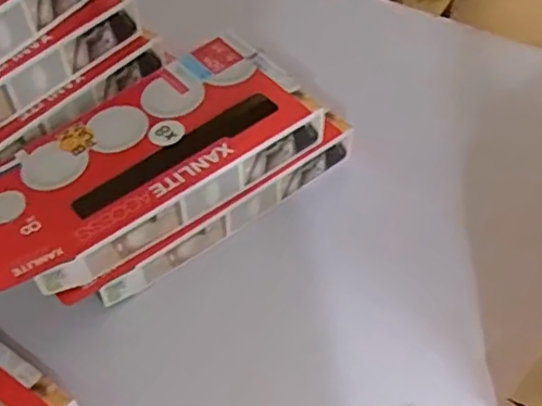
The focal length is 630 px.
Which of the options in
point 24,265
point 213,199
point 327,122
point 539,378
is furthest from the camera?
point 327,122

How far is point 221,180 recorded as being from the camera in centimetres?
67.9

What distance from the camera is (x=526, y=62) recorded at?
36.99 inches

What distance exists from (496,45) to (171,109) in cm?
57.0

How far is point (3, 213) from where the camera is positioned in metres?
0.643

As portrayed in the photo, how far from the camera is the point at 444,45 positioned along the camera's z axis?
3.366 ft

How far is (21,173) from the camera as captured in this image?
0.683 metres

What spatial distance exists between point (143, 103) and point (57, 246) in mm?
210

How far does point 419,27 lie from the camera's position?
1042mm

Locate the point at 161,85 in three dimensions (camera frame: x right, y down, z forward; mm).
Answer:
(-131, -140, 751)

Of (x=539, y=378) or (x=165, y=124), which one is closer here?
(x=539, y=378)

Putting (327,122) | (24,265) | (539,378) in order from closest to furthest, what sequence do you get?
1. (539,378)
2. (24,265)
3. (327,122)

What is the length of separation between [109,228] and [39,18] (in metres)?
0.281

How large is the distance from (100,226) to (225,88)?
9.00 inches

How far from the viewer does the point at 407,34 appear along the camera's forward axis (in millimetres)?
1036

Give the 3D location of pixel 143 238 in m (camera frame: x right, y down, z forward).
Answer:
(-0.131, 0.036, 0.651)

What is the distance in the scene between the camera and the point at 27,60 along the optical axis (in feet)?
2.374

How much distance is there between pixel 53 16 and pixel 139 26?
4.70 inches

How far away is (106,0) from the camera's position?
2.585ft

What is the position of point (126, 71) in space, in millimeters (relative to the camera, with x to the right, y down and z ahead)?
(-187, -171, 814)

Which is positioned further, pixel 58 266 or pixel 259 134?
pixel 259 134

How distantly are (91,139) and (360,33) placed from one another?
1.673 ft

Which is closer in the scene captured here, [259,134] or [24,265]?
[24,265]
